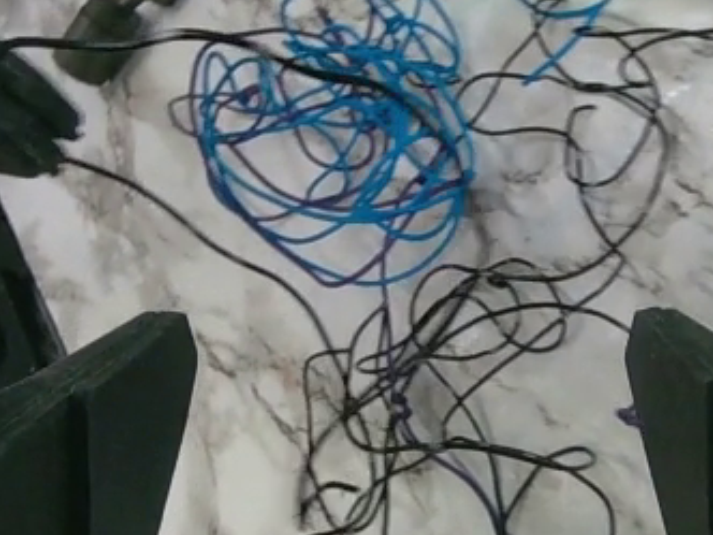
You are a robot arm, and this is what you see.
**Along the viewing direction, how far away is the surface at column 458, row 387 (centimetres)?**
approximately 27.0 cm

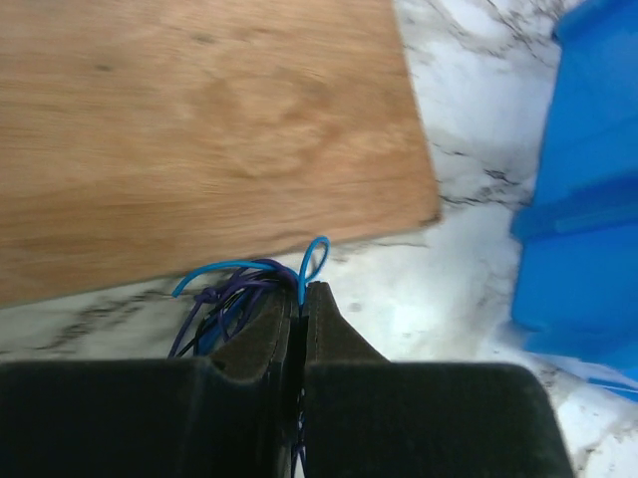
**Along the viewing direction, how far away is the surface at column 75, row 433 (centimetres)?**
approximately 3.0 cm

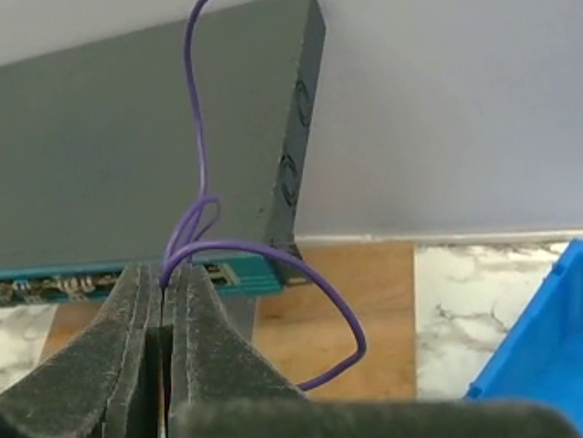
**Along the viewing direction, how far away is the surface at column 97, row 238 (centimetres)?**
approximately 46.7 cm

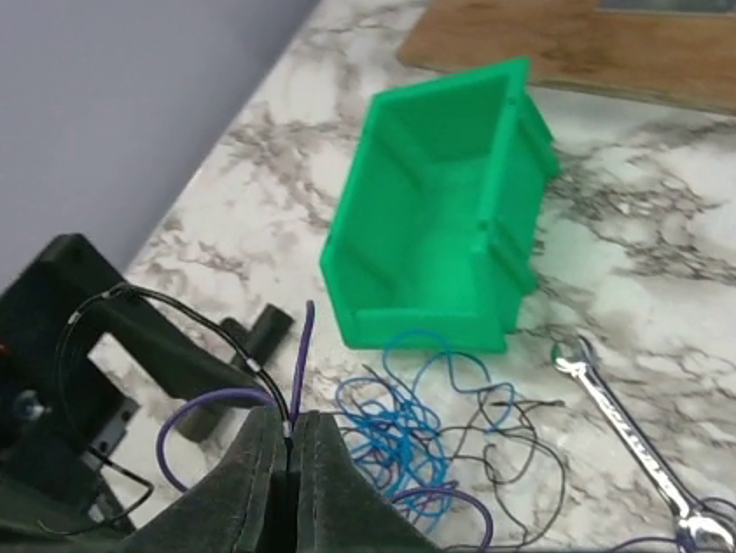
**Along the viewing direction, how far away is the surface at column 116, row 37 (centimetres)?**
approximately 72.1 cm

